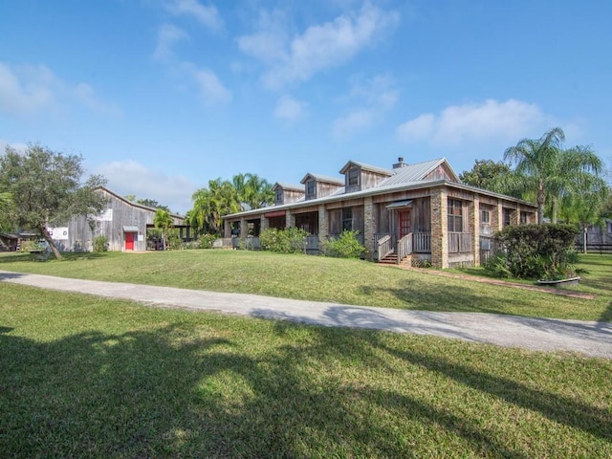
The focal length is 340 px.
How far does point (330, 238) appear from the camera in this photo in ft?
67.7

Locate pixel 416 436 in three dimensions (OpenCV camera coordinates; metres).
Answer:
(0.83, 1.56, 2.59)

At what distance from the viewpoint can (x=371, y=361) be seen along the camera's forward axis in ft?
13.4

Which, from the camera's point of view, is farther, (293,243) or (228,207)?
(228,207)

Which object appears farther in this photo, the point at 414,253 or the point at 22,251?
the point at 22,251

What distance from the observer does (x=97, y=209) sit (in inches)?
906

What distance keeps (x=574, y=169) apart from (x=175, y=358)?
956 inches

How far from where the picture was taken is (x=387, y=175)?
23.2m

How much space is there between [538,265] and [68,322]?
43.3 ft

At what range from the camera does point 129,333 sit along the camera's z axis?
517 centimetres

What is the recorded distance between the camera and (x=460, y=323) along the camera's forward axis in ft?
19.6

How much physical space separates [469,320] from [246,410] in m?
4.76

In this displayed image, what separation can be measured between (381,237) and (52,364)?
1584 cm

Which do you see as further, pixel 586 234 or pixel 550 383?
pixel 586 234

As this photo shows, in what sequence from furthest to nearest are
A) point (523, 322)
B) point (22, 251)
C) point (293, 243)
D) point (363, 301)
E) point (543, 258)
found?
1. point (22, 251)
2. point (293, 243)
3. point (543, 258)
4. point (363, 301)
5. point (523, 322)

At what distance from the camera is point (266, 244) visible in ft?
77.7

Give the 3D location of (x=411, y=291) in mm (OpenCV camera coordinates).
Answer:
(2800, 1634, 9109)

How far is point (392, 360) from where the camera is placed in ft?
13.6

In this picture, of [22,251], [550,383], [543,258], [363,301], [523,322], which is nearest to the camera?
[550,383]

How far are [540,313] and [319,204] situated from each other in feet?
52.4

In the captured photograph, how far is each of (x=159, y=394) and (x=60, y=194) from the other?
74.6ft

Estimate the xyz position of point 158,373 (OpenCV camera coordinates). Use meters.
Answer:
(-1.59, 1.55, 3.69)

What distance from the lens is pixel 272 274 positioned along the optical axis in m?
11.0
